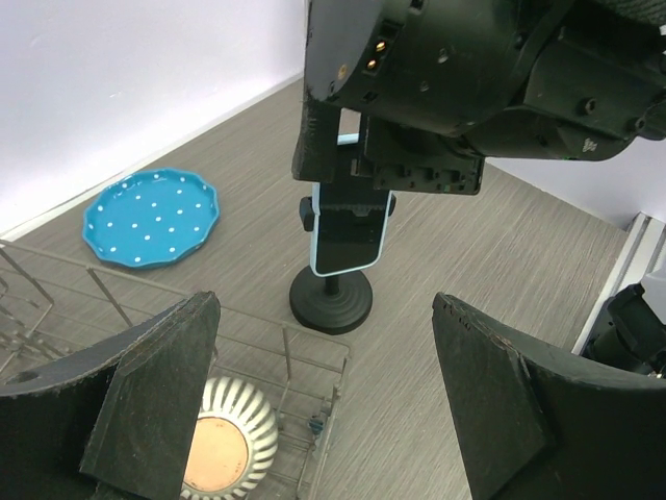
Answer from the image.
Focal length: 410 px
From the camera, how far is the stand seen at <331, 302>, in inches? ~20.9 inches
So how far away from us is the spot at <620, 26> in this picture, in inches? ~5.1 inches
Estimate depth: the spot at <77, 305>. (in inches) ~21.1 inches
